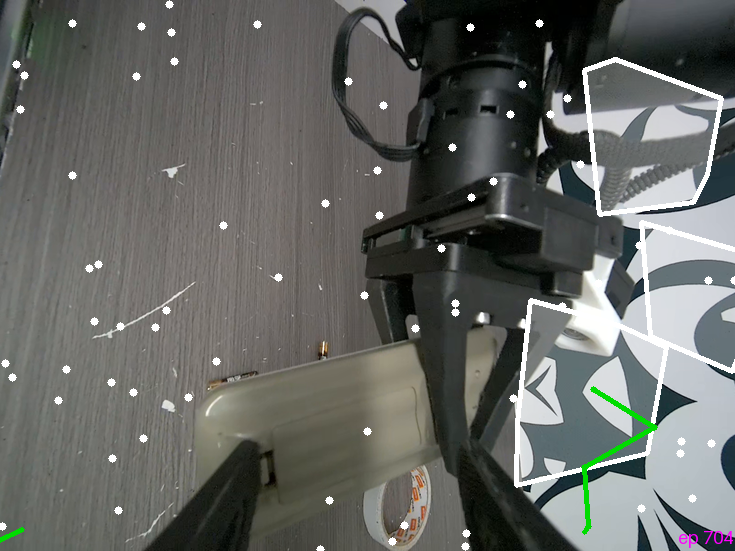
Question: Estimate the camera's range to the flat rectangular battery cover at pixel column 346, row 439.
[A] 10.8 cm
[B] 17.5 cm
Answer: [A]

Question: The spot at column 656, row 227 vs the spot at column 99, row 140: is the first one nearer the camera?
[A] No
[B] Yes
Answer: [A]

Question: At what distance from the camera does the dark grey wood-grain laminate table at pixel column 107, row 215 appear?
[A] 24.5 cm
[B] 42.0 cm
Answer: [A]

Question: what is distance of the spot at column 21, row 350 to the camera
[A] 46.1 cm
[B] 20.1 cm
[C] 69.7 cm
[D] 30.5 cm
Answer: [B]

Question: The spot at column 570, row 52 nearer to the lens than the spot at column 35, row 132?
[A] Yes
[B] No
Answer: [A]

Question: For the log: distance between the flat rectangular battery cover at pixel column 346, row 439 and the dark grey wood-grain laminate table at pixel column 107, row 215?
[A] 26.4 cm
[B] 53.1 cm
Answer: [A]

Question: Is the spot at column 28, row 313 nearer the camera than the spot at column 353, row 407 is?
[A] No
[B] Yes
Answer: [A]

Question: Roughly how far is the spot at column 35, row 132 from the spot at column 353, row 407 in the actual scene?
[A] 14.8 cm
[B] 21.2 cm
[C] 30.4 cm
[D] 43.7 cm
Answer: [C]

